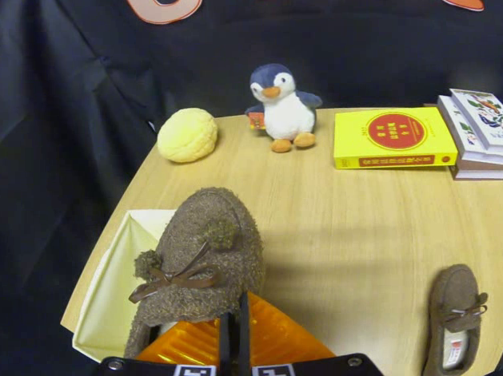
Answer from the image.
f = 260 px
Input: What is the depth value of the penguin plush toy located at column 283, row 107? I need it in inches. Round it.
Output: About 22 inches.
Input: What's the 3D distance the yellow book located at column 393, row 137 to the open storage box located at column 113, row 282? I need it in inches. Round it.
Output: My estimate is 24 inches.
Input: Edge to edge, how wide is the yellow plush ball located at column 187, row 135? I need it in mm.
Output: 155 millimeters wide.
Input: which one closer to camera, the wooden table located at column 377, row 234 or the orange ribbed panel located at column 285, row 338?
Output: The orange ribbed panel sits closer.
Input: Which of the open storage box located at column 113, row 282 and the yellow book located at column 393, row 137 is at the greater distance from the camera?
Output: Looks like the yellow book.
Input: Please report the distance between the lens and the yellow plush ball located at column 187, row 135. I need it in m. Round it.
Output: It's about 0.64 meters away.
